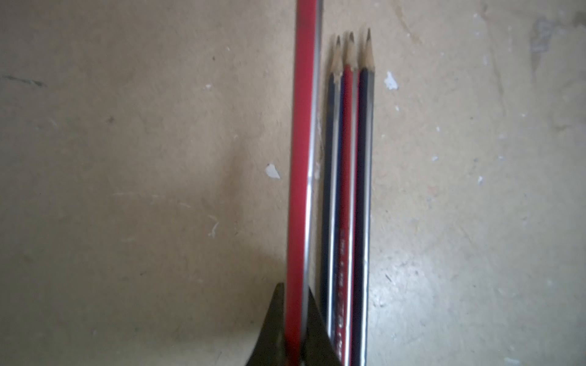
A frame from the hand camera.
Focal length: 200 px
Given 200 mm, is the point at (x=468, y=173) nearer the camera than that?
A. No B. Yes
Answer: B
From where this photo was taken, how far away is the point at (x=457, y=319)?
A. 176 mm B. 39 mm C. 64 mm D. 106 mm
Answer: D
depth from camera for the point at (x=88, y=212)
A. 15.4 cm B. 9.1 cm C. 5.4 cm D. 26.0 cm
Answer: B
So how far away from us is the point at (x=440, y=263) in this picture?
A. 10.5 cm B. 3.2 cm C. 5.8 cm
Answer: A
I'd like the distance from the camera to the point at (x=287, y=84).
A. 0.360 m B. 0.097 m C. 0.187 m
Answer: B
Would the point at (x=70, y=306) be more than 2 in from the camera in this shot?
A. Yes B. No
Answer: A
